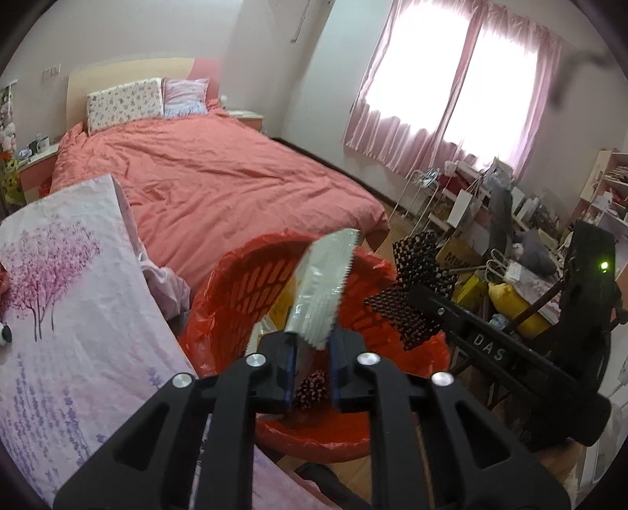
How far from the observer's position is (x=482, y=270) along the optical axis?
4.540 feet

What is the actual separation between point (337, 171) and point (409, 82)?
4.256 feet

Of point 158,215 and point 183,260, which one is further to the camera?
point 158,215

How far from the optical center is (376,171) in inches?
92.13

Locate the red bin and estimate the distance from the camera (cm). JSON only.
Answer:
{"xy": [236, 290], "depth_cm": 28.3}

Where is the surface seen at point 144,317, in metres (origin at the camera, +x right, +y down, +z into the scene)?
(-0.144, 0.052, 0.164)

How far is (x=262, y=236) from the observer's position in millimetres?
293

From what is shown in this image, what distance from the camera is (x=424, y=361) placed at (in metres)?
0.23

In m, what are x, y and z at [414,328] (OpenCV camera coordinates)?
(0.076, 0.054, 0.164)

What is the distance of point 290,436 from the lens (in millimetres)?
145

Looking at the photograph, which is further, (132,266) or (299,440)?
(132,266)

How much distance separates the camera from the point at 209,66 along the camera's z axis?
5.157ft

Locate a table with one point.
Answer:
(71, 298)

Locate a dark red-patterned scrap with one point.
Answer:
(312, 390)

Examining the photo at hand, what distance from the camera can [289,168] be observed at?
3.796 feet

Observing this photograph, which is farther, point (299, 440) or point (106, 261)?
point (106, 261)

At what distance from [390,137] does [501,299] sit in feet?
6.08

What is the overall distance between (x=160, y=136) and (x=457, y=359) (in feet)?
6.85

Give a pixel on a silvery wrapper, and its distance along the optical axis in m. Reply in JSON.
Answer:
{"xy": [322, 286], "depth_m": 0.107}

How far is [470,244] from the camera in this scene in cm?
155.3

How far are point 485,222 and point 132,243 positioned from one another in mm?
1950
